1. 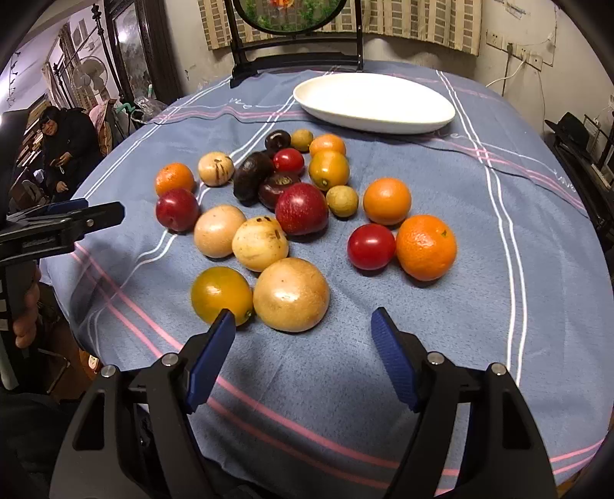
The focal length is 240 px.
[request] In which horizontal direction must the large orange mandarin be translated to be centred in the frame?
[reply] left
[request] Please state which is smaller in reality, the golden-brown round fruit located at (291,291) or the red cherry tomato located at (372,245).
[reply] the red cherry tomato
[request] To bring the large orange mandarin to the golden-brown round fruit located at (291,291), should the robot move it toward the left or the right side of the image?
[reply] left
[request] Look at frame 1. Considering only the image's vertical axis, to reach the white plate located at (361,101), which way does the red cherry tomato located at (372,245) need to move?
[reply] up
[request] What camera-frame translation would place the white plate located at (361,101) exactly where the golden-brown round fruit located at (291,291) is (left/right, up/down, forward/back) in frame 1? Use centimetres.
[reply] left 10.3 cm, down 27.3 cm, back 20.6 cm
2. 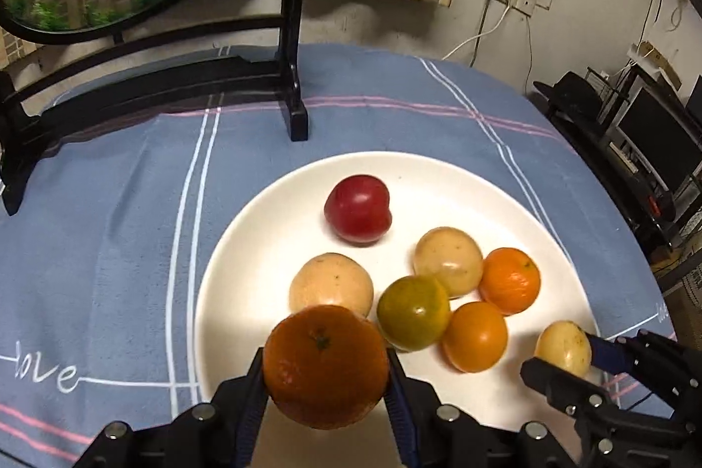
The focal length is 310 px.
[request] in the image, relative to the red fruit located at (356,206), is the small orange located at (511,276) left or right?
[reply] right
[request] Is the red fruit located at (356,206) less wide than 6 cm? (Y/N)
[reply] Y
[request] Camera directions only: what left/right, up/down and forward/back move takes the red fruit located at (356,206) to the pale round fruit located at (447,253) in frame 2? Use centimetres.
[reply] right 5.3 cm, down 2.7 cm, back 0.5 cm
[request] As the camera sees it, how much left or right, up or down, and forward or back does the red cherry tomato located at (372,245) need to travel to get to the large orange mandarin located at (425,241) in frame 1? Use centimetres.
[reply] right 3.1 cm, up 0.2 cm, back 1.4 cm
